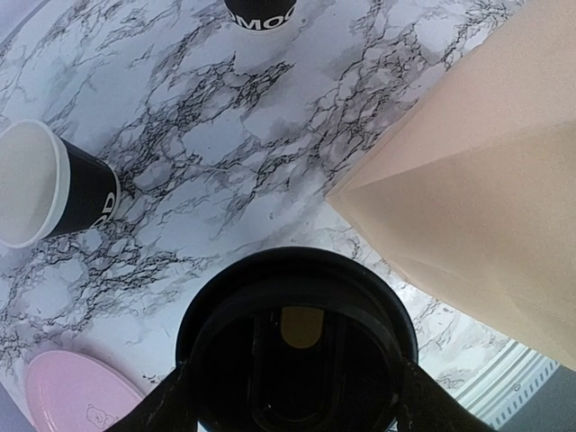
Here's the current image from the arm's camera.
> Report the distance the cup near (258, 15) lies ahead of the fingertips along the gripper's heading. In centimeters, please.
About 21.1 centimeters
> offset fingertips→the pink plate near (75, 393), gripper frame, all three axes
In centimeters, please.
Left 24.9 centimeters, then down 19.2 centimeters, then forward 7.9 centimeters
> distance left right from fingers to the cup near (258, 15), in centimeters?
Left 3.2 centimeters
